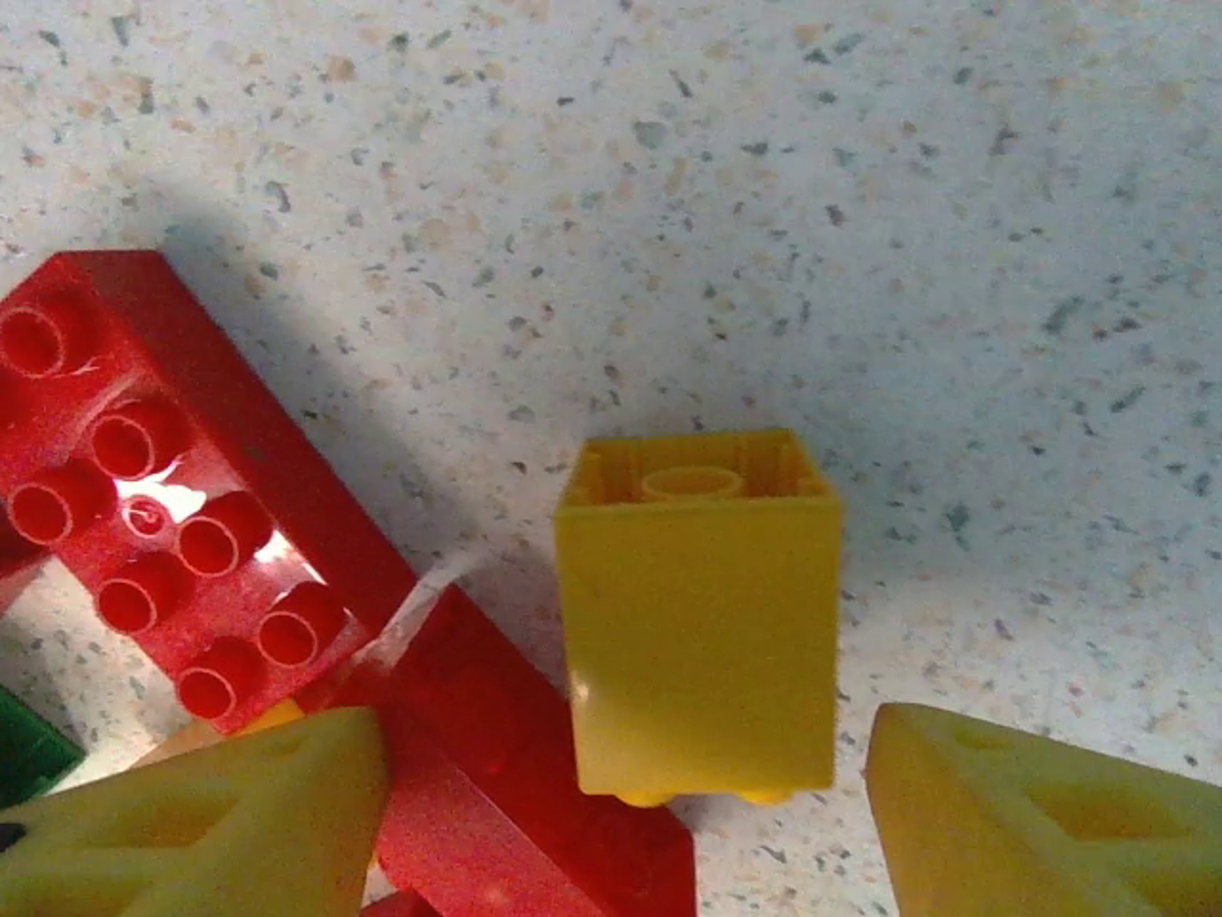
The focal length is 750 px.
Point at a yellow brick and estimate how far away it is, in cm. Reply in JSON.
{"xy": [699, 614], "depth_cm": 8.8}
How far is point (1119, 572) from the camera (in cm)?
11.3
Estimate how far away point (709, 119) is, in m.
0.099
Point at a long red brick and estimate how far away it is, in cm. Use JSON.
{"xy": [163, 516], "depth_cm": 10.0}
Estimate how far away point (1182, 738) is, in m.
0.120
